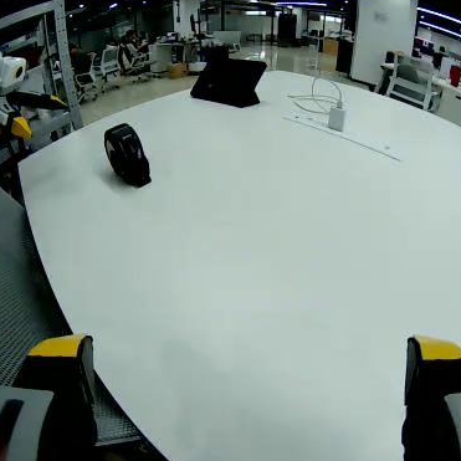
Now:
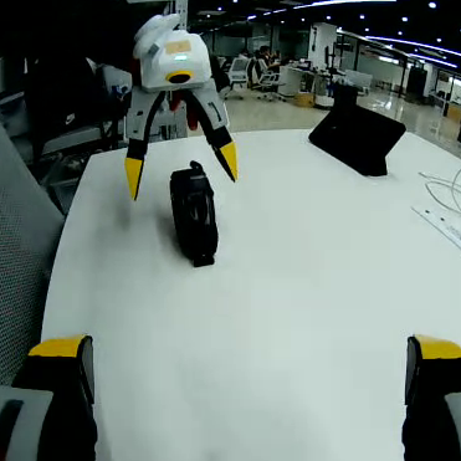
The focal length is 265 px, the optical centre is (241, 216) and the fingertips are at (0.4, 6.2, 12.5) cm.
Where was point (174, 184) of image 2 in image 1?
[111, 137]
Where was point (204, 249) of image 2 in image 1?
[142, 174]
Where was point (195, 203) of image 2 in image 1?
[129, 141]
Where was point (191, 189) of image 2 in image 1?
[123, 134]
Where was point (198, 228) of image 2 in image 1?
[134, 162]
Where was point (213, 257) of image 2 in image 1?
[149, 177]
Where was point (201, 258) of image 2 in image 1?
[141, 181]
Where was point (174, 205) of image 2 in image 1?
[111, 155]
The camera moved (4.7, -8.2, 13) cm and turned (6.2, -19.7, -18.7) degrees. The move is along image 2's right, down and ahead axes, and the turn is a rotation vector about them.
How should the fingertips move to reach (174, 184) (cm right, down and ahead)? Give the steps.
In image 1: (111, 137)
Lens distortion: too large to triangulate
Depth by eye ≈ 28.3 cm
Right of the camera ≈ -7.4 cm
Down from the camera ≈ -3.6 cm
From the fingertips = (right, down, depth) − fingertips = (-7.4, -3.6, 28.3) − (0.4, 6.2, 12.5) = (-7.8, -9.8, 15.8) cm
Between the fingers? no
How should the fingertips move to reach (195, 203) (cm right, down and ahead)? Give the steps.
In image 1: (129, 141)
Lens distortion: too large to triangulate
Depth by eye ≈ 27.3 cm
Right of the camera = (x − centre x) × depth ÷ focal length = (195 − 241) × 27.3 ÷ 265 = -4.7 cm
Down from the camera = (y − centre y) × depth ÷ focal length = (203 − 216) × 27.3 ÷ 265 = -1.3 cm
From the fingertips = (right, down, depth) − fingertips = (-4.7, -1.3, 27.3) − (0.4, 6.2, 12.5) = (-5.1, -7.5, 14.8) cm
Between the fingers? no
